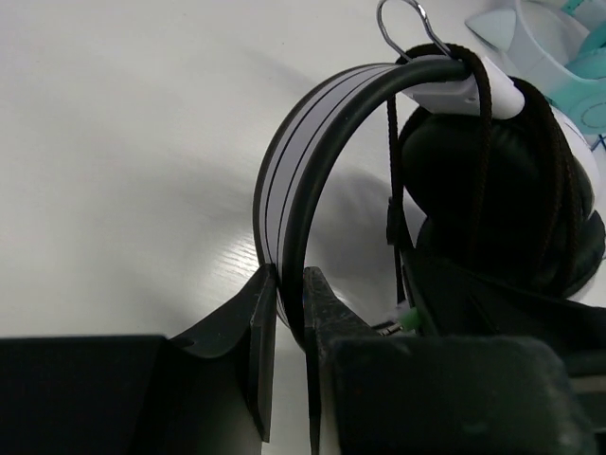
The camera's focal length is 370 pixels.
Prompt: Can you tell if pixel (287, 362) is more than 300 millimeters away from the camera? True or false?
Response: False.

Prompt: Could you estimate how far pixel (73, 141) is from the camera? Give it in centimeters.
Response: 20.0 centimeters or so.

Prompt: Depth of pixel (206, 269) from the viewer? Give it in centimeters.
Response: 21.2 centimeters.

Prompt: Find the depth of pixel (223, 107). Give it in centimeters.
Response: It's 24.2 centimeters away.

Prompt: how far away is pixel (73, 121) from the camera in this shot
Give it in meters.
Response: That's 0.203 meters.

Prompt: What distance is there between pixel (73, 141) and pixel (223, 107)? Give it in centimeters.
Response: Best guess: 9.0 centimeters.

